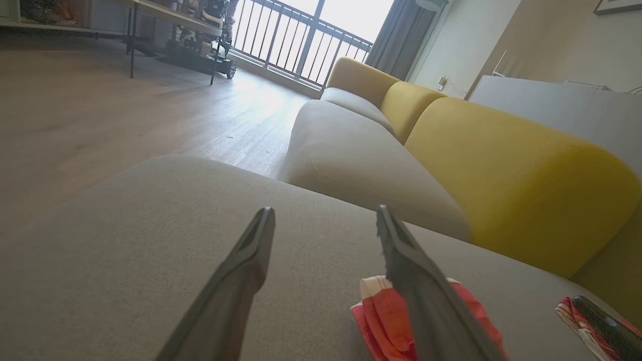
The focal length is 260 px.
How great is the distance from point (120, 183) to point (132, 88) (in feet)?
4.72

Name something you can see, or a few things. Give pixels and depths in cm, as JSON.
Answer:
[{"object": "garment", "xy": [376, 313], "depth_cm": 22.3}, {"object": "yellow backrest", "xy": [514, 176], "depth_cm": 73.2}]

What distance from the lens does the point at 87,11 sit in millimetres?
1430

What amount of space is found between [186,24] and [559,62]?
2175 mm

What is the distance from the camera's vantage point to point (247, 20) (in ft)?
9.54

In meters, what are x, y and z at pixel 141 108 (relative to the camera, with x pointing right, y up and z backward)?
(-0.890, 0.355, -1.259)

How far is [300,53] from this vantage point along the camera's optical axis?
3.05m

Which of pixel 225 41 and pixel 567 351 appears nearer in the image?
pixel 567 351

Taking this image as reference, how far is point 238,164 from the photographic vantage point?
1.15 m

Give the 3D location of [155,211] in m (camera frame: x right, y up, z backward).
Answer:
(-0.194, -0.037, -0.303)

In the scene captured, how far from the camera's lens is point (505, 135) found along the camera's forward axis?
0.83m

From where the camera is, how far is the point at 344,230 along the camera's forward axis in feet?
1.27

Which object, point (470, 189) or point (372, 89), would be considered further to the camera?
point (372, 89)

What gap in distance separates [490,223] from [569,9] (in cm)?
164.1

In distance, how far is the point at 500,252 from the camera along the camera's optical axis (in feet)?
2.38

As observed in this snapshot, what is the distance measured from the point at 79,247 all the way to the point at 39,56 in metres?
1.83

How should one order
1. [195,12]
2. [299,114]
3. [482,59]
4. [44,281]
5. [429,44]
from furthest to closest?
[429,44], [195,12], [482,59], [299,114], [44,281]

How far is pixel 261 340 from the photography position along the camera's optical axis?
0.701ft
